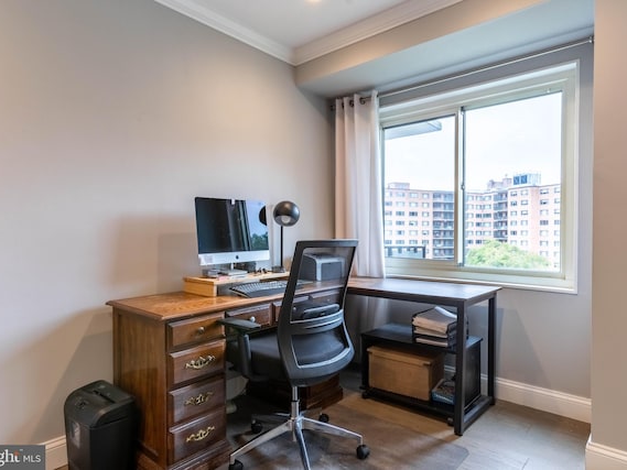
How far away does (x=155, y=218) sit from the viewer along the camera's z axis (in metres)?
2.26

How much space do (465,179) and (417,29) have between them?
116 cm

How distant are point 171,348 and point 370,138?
2260mm

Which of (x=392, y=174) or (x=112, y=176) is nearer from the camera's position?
(x=112, y=176)

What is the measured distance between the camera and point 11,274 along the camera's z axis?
1755 mm

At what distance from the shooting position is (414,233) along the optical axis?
3194 mm

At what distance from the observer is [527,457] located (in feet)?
6.25

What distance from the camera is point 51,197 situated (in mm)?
1864

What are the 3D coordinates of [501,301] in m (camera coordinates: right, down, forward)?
(1.34, 0.47, 2.63)

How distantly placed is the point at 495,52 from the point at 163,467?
3.07m

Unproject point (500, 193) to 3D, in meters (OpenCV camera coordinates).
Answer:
(1.38, -0.31, 2.73)

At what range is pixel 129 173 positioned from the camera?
215 centimetres

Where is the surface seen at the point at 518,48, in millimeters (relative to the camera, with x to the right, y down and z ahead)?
(1353, -1228, 2438)

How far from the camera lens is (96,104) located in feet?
6.62

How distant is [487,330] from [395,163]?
158 cm

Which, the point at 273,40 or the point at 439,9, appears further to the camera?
the point at 273,40

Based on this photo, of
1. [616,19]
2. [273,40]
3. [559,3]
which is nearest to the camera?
[616,19]

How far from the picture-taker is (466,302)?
2135mm

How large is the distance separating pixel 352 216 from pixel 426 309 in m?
0.99

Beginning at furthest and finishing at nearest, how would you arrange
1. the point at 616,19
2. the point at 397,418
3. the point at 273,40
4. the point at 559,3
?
1. the point at 273,40
2. the point at 397,418
3. the point at 559,3
4. the point at 616,19

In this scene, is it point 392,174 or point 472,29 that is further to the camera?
point 392,174

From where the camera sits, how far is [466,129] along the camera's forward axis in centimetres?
292

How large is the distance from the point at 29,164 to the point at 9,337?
2.64 feet
